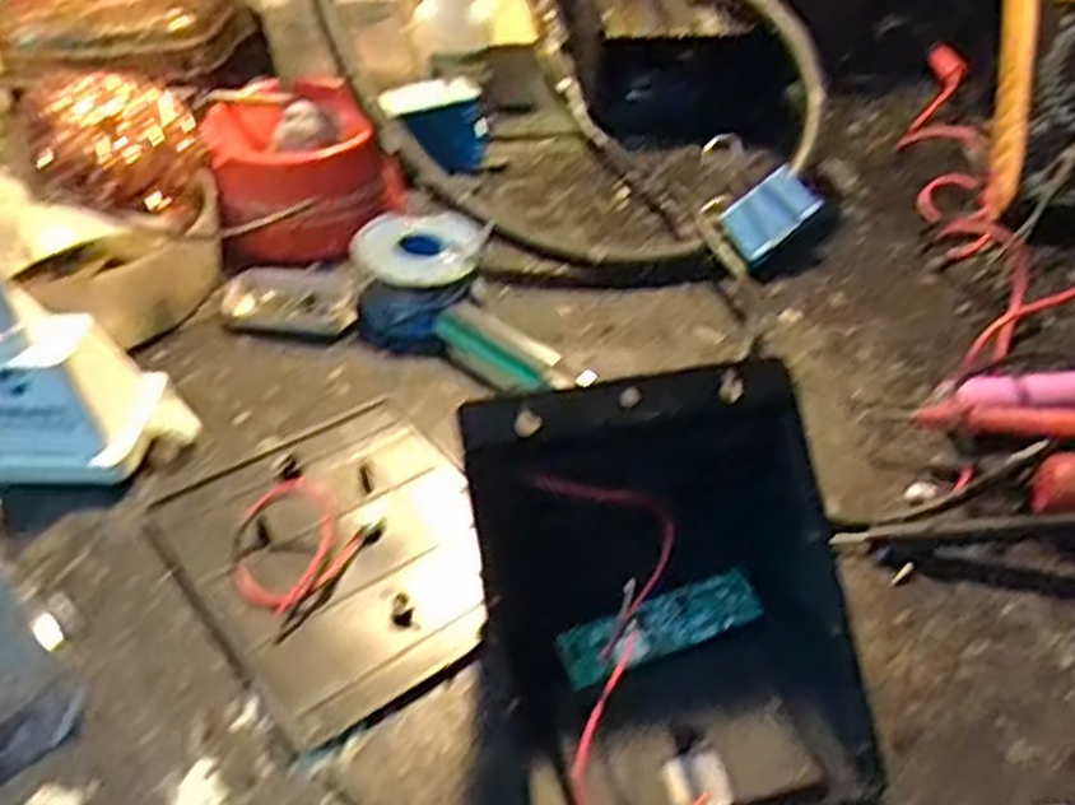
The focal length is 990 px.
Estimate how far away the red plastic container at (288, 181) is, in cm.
45.1
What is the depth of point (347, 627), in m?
0.309
